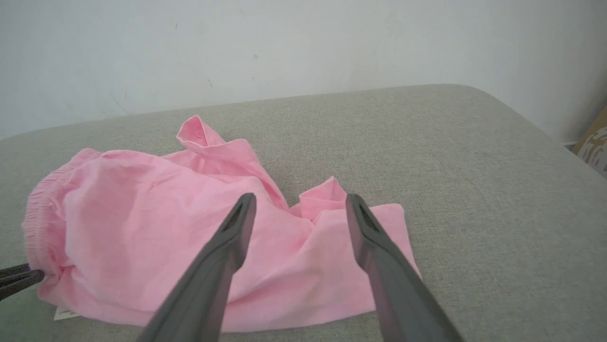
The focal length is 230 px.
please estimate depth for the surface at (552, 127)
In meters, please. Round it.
0.64 m
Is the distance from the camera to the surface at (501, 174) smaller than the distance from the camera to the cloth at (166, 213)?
No
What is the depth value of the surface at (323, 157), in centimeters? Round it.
27 cm
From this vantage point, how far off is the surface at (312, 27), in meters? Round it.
0.48 m
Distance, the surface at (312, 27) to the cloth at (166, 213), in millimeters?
459 mm
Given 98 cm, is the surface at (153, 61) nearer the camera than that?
Yes
